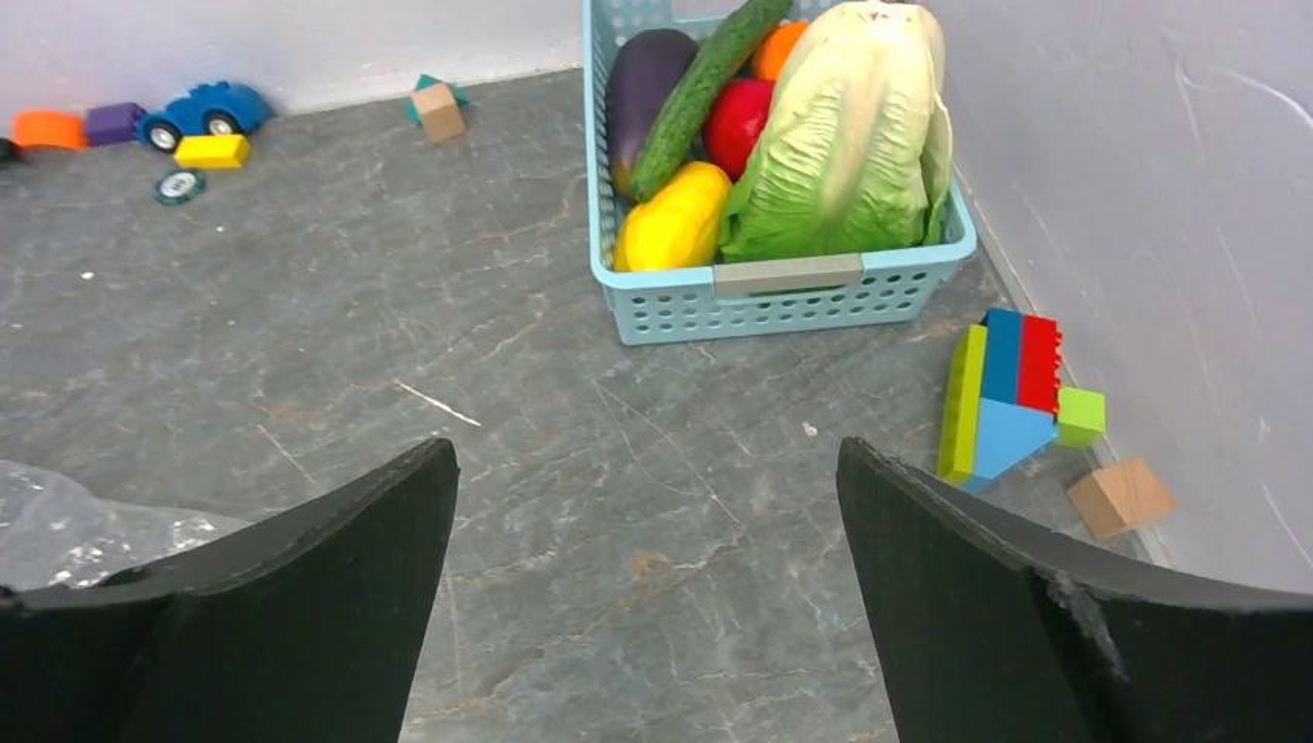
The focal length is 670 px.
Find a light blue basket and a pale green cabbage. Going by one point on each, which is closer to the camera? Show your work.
Light blue basket: at (682, 305), depth ≈ 39.0 cm
Pale green cabbage: at (841, 189), depth ≈ 35.2 cm
Compare the depths: 35.2 < 39.0
Answer: pale green cabbage
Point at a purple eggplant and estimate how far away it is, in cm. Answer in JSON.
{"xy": [654, 58], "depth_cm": 46.7}
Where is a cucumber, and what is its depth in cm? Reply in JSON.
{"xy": [726, 45], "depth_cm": 45.2}
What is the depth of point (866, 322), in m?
0.426
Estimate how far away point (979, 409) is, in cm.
36.2
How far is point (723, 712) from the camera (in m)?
0.325
